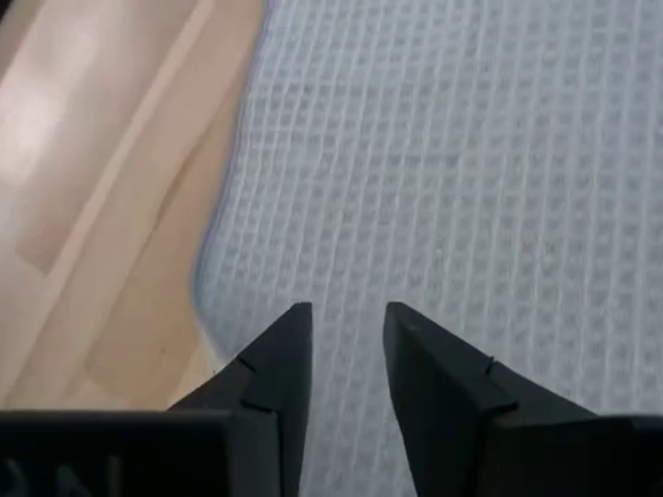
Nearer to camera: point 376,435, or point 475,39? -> Point 376,435
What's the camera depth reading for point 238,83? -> 20.3 cm
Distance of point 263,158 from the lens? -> 18.9 cm
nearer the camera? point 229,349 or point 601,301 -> Point 601,301
